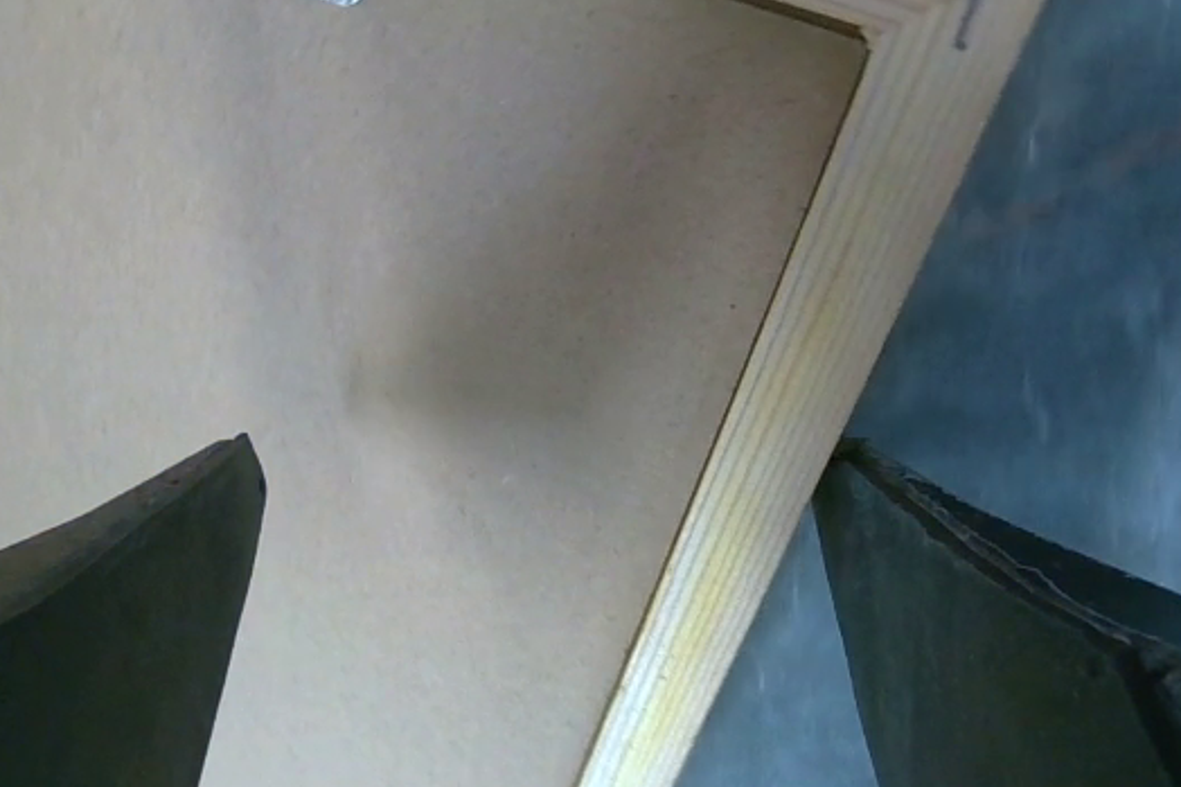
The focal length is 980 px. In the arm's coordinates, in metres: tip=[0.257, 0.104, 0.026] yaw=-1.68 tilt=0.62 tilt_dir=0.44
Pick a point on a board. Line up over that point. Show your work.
Board: at (156, 213)
Where the gripper would land: (560, 427)
Offset right in the image: about -0.077 m
Offset up in the image: about 0.030 m
Image right, in the arm's axes = (cos(yaw), sin(yaw)) = (cos(-1.68), sin(-1.68)) = (-0.109, -0.994)
Image up, in the arm's axes = (-sin(yaw), cos(yaw)) = (0.994, -0.109)
Move = offset right * image right + offset up * image up = -0.077 * (-0.109, -0.994) + 0.030 * (0.994, -0.109) = (0.038, 0.073) m
New position = tip + move = (0.257, 0.104) + (0.038, 0.073) = (0.295, 0.177) m
Length of the move = sqrt(0.038^2 + 0.073^2) = 0.082 m
Lined up before moving (within 0.02 m)? 0.082 >= 0.02, so no
